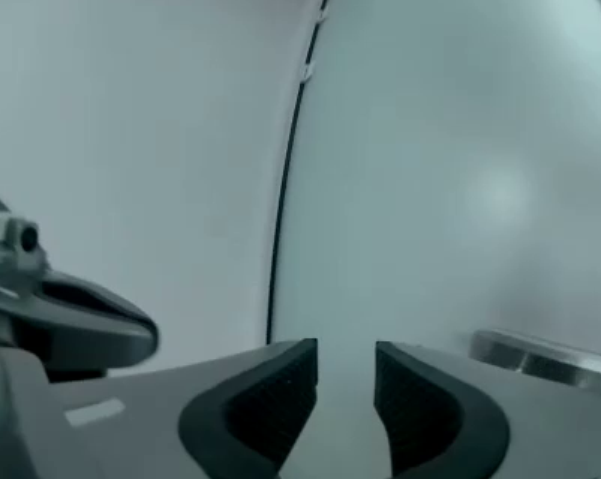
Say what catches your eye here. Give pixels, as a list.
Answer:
- handle (550, 359)

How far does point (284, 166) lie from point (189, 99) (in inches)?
17.16

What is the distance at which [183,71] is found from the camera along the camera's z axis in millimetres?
714

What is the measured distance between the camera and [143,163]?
2.395 feet

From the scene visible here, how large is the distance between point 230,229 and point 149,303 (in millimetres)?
415

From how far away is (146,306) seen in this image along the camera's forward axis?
781 millimetres

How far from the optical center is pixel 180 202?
767mm

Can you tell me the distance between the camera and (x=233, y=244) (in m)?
0.828

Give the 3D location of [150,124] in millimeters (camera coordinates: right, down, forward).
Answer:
(-554, -400, 719)

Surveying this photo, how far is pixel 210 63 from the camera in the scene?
28.71 inches

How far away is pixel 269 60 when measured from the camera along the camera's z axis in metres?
0.771

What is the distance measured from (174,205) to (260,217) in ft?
1.001

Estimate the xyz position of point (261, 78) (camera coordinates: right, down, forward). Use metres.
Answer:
(-0.173, -0.616, 0.775)

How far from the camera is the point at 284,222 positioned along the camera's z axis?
0.772 meters

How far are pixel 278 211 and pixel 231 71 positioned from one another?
57.7cm
